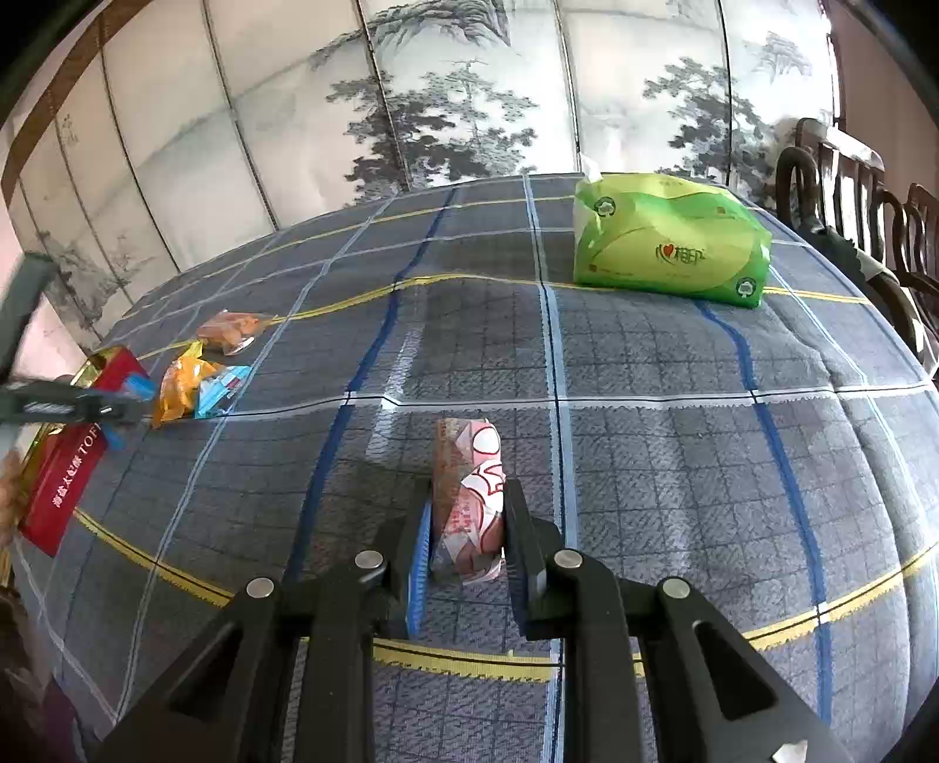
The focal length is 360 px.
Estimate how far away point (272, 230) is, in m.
1.007
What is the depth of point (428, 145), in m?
0.798
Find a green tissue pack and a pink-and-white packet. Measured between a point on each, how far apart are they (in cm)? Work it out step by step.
Green tissue pack: at (669, 240), depth: about 17.7 cm
Pink-and-white packet: at (469, 499), depth: about 10.2 cm
Gap across the image: about 17.2 cm
Depth gap = 17.7 - 10.2 = 7.5 cm
Distance = sqrt(gap across the image^2 + depth gap^2) = sqrt(17.2^2 + 7.5^2) = 18.8 cm
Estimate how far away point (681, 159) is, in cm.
75.5
